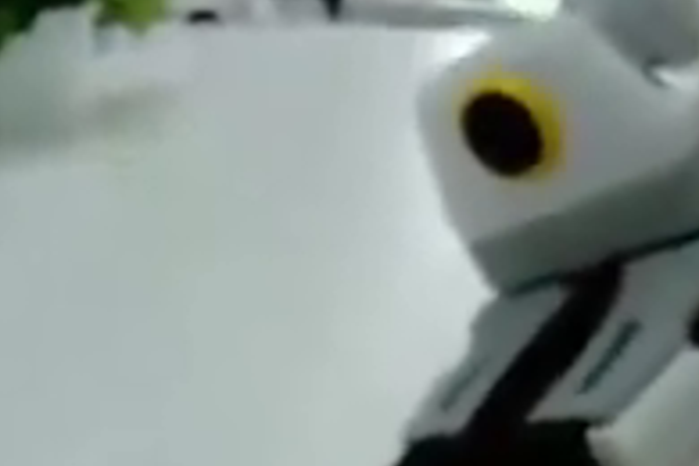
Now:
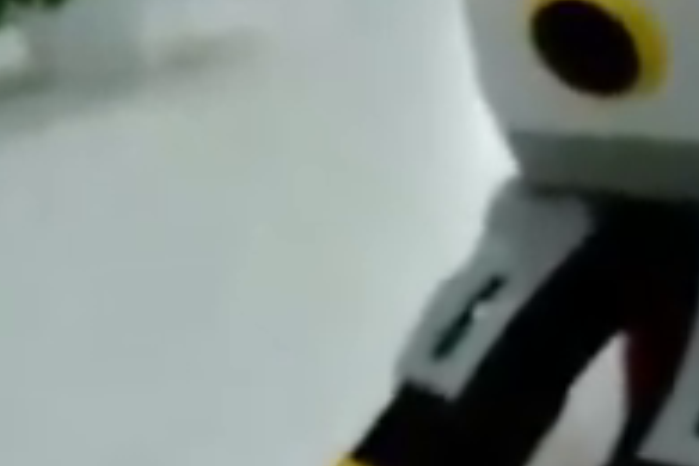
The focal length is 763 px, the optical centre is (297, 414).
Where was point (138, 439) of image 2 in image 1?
out of view
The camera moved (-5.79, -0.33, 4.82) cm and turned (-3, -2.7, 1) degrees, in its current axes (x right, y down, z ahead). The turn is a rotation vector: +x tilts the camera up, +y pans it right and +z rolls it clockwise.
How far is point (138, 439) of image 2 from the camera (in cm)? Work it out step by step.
Match in image 1: out of view, so can't triangulate
Depth ≈ 22.9 cm
